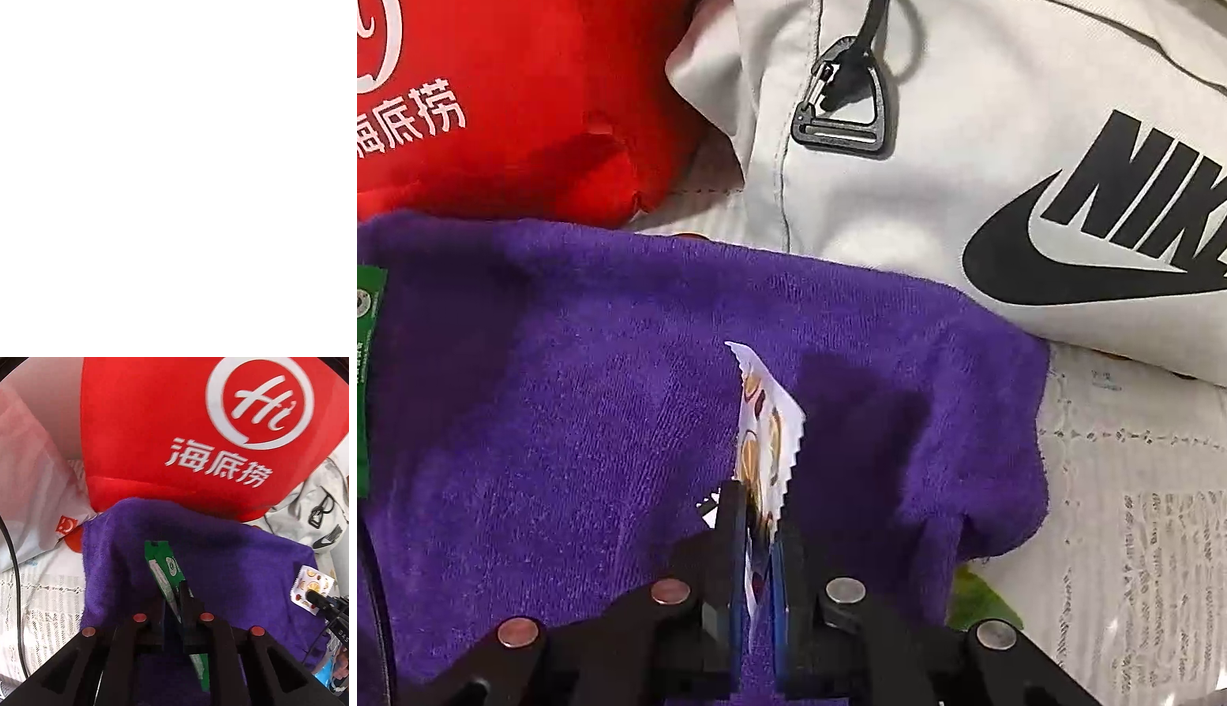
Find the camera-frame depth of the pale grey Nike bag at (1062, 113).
11.3 centimetres
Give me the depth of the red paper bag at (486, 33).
12.3 centimetres
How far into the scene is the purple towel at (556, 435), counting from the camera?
16.3 centimetres
